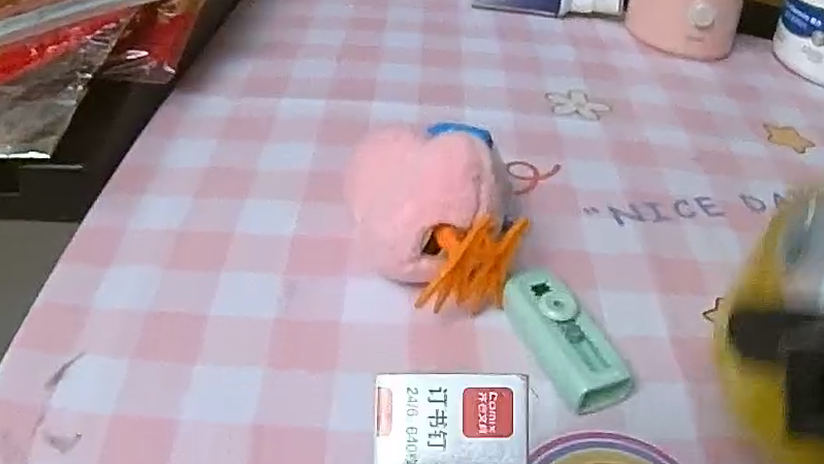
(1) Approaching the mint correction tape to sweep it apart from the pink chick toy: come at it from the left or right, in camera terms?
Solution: left
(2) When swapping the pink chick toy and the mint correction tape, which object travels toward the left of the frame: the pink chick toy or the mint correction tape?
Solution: the mint correction tape
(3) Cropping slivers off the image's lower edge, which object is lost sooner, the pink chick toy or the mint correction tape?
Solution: the mint correction tape
